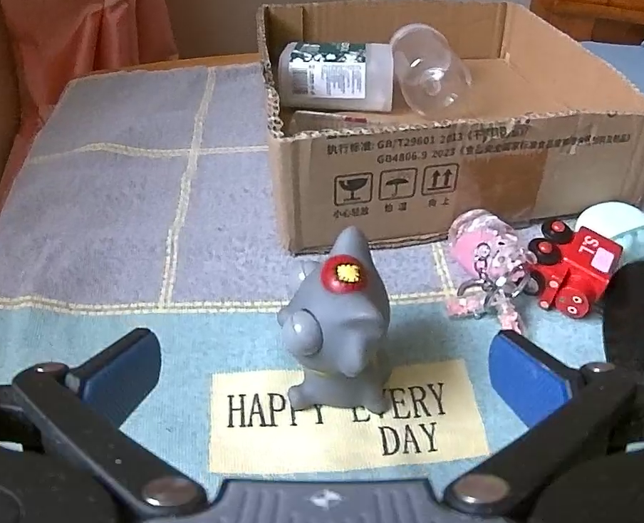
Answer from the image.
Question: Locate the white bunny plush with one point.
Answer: I can't see the white bunny plush here.

